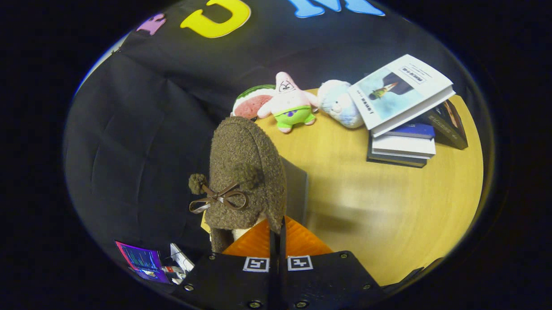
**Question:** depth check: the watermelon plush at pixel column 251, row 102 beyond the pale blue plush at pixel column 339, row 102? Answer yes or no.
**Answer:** yes

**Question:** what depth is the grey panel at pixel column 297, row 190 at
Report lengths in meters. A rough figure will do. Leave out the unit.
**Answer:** 0.35

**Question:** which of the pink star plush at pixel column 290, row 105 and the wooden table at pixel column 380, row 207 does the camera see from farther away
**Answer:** pink star plush

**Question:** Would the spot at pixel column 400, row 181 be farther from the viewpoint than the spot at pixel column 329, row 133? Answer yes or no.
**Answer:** no

